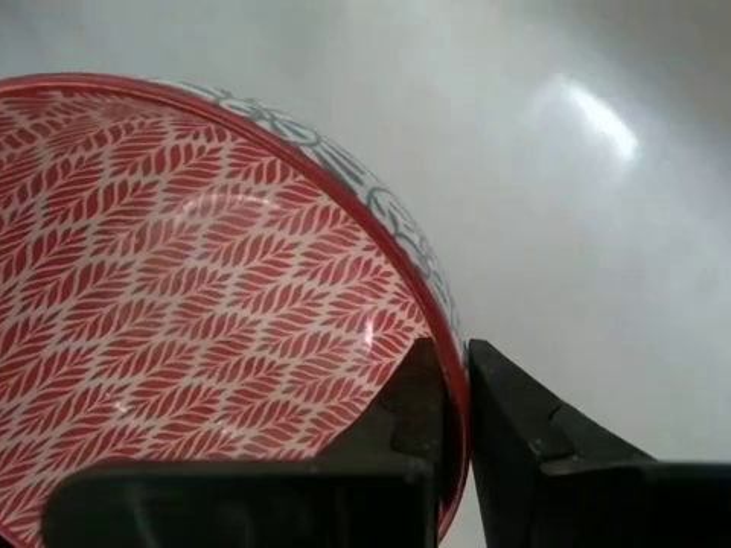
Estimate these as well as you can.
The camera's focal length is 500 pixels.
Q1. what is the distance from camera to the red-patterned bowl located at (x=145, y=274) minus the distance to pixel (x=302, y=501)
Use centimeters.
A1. 11.5 centimeters

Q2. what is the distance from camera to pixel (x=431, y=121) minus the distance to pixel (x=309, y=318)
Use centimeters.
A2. 19.0 centimeters

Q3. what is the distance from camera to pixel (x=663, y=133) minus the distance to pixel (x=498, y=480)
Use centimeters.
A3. 20.0 centimeters

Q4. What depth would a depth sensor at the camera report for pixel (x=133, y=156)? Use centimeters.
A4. 13.3 centimeters

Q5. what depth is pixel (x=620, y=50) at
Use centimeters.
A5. 28.6 centimeters

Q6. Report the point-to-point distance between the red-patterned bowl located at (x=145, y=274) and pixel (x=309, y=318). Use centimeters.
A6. 5.0 centimeters

